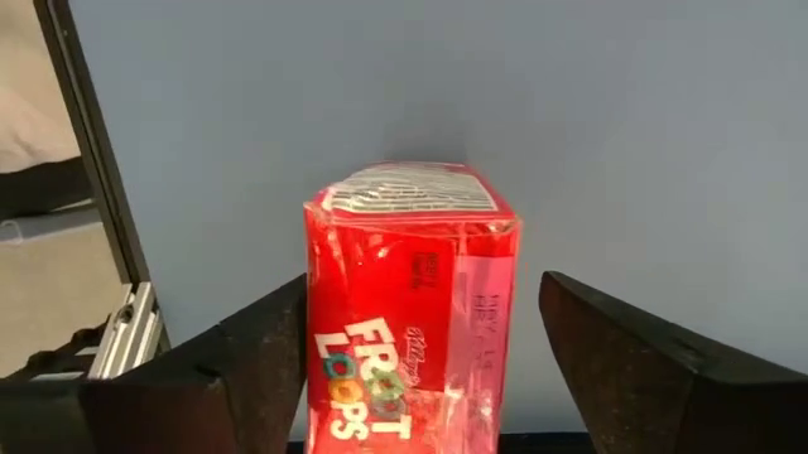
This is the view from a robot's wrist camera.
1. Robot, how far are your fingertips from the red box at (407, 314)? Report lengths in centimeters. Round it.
3
